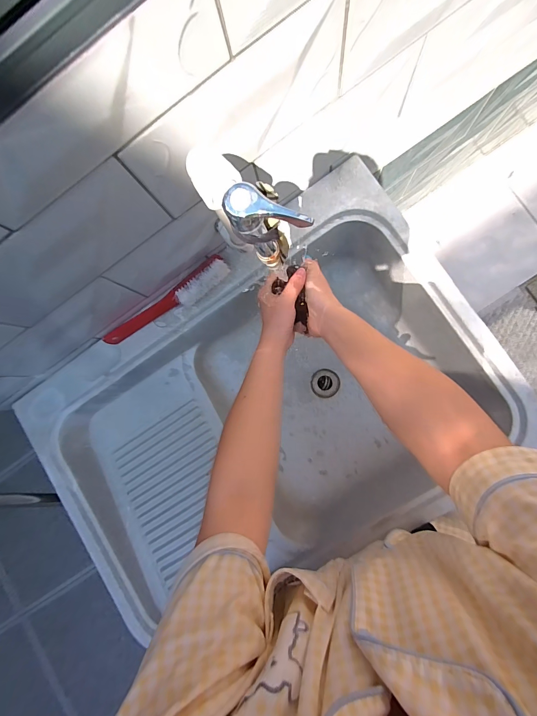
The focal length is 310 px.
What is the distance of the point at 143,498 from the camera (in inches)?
26.21

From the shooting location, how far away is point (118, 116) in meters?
0.279

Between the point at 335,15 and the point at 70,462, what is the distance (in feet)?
2.621

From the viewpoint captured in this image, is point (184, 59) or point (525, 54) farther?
point (525, 54)

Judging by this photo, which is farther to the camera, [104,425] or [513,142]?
[513,142]

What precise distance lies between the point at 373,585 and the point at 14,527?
6.697 ft

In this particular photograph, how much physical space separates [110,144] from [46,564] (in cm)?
198.0

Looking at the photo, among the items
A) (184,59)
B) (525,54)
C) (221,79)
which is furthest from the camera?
(525,54)

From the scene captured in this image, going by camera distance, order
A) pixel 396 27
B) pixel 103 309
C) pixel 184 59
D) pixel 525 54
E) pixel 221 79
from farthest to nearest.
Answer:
pixel 525 54 > pixel 103 309 > pixel 396 27 > pixel 221 79 > pixel 184 59

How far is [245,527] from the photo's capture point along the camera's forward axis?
0.316 meters

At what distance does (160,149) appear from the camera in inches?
13.03

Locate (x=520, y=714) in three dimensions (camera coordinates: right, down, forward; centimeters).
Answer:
(11.7, 16.6, 14.2)

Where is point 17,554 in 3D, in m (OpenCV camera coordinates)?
(-1.259, 0.993, 1.564)

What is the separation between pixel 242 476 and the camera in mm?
340

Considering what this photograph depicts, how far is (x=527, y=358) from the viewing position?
1.055 m

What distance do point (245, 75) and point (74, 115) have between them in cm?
16.3

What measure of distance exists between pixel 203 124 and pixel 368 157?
399mm

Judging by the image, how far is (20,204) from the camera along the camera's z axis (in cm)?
30.8

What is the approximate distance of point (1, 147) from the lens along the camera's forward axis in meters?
0.258

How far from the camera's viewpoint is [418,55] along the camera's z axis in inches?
16.89

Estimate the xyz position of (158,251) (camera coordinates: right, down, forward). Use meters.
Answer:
(-0.169, -0.163, 0.486)

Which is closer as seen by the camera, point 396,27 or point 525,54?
point 396,27

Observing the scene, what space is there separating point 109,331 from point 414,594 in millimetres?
605
